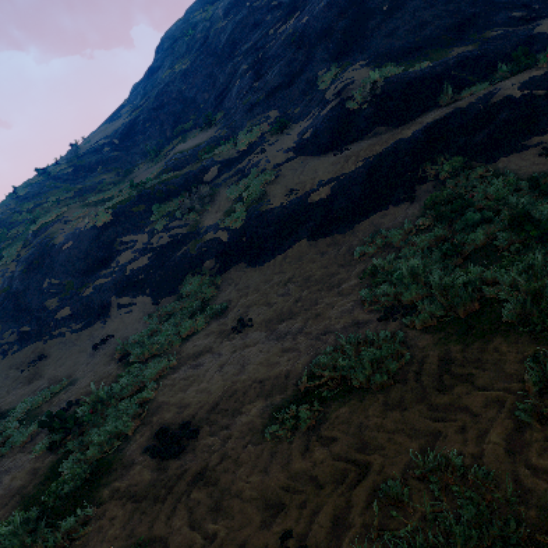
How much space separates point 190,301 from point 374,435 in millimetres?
8557

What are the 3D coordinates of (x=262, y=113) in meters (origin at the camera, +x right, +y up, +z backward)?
(-0.34, 6.37, -18.69)

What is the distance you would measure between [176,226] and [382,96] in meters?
7.69

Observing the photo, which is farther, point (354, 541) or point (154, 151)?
point (154, 151)

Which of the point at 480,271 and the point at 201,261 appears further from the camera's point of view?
the point at 201,261

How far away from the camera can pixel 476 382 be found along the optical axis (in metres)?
3.72

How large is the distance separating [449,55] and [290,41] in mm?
8476

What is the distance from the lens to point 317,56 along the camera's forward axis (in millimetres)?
18059

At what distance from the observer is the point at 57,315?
51.0 ft

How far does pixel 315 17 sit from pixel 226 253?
12.1 m

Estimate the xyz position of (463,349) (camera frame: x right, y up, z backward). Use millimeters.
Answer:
(1938, -770, -4301)

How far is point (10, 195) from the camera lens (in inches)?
1122

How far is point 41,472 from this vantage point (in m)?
6.73

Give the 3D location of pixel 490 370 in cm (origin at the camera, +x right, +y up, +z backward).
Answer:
(198, -88, -380)

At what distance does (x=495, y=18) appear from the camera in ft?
46.9

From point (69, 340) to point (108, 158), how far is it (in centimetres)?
1756

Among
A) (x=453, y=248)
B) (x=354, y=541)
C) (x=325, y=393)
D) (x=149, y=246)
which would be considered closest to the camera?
(x=354, y=541)

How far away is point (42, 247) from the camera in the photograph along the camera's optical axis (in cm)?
1911

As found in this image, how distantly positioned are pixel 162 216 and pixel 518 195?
12206mm

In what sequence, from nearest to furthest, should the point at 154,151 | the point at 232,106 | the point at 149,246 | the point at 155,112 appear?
the point at 149,246, the point at 232,106, the point at 154,151, the point at 155,112

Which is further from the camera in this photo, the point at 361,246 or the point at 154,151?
the point at 154,151

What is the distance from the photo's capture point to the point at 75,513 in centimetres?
510

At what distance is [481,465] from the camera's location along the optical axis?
2886 mm
